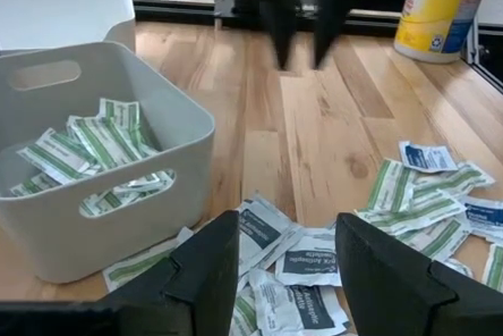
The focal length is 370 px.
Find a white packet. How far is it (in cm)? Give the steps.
Location: (300, 312)
Edges: (255, 305), (337, 301)
Span in the image = √((337 - 255)² + (305 - 301)²) = 82 px
Physical span ≈ 5.3 cm
Depth = focal length × physical span / span in the image = 370 × 5.3 / 82 = 23.9 cm
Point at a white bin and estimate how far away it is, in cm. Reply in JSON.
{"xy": [71, 244], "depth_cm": 21.3}
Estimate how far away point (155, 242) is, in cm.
25.9
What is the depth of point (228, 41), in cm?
58.6
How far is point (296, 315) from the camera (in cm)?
22.4
